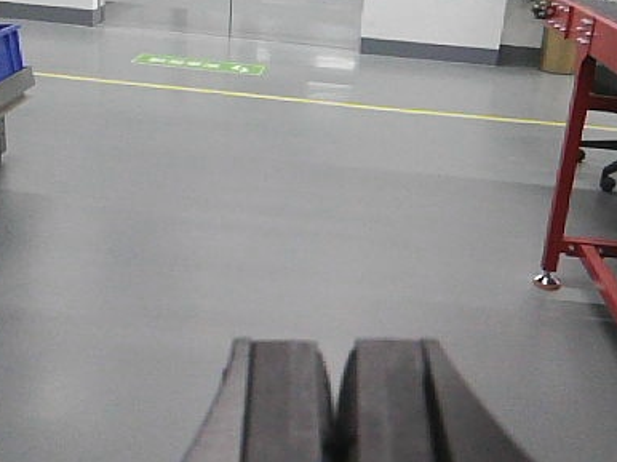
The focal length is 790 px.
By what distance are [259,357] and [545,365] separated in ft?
6.235

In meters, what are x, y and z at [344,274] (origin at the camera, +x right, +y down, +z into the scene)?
(0.103, 0.124, 2.254)

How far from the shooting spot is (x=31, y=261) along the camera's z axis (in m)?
2.188

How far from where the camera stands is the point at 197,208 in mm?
2608

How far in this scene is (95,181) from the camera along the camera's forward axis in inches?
109.45

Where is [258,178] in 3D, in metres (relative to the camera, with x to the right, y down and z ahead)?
(-0.187, -0.196, 2.919)

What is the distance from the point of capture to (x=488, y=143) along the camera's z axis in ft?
11.750

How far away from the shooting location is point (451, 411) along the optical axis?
98 mm

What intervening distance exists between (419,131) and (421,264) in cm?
144.7

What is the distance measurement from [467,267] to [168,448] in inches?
44.99

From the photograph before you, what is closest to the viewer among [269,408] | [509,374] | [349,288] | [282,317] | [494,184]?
[269,408]

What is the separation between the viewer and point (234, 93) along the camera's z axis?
408.4cm

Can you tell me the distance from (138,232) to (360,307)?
75.5 centimetres

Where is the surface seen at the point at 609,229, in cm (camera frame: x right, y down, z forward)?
(104.7, -0.5, 271.5)

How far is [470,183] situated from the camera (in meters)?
3.059

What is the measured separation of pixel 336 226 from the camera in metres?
2.570

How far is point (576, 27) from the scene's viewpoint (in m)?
2.197

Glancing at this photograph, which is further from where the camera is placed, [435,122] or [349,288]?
[435,122]

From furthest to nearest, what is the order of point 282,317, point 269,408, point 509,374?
point 282,317
point 509,374
point 269,408

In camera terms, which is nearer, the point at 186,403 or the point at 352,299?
the point at 186,403

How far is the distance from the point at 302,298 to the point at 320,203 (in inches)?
26.83

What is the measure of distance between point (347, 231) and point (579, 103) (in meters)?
0.826
